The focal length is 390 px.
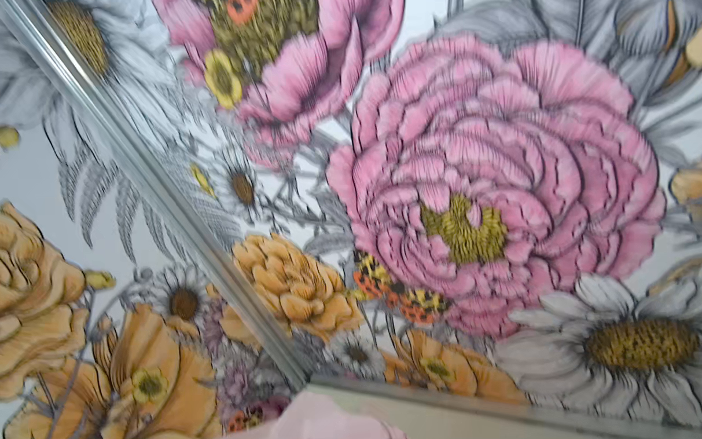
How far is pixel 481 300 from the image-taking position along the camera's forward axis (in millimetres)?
502

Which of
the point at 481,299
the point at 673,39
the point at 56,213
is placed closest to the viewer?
the point at 673,39

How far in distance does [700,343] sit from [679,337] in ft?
0.058

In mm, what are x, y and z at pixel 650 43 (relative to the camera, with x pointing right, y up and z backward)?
(211, 112, -305)

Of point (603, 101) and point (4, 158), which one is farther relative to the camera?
point (4, 158)

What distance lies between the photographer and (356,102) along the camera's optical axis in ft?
1.452

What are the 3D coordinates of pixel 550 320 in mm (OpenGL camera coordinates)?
(242, -118, -467)

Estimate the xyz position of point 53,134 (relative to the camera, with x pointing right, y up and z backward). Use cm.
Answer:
(-44.0, 11.3, -59.0)

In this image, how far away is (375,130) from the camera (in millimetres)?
449

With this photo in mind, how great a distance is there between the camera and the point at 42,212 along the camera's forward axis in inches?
22.06

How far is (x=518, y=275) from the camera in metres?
0.456

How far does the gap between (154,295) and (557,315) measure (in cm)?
62.2

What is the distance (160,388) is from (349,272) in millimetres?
384

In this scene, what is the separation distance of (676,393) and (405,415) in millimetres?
371

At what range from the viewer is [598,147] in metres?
0.352

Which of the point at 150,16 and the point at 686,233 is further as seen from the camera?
the point at 150,16

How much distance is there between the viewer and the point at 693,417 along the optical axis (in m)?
0.445

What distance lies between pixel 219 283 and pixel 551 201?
1.961 ft

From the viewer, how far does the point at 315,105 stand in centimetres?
47.1

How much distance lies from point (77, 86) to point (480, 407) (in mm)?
780

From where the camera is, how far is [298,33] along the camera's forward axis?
17.07 inches

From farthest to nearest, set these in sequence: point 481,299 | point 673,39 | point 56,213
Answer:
point 56,213
point 481,299
point 673,39
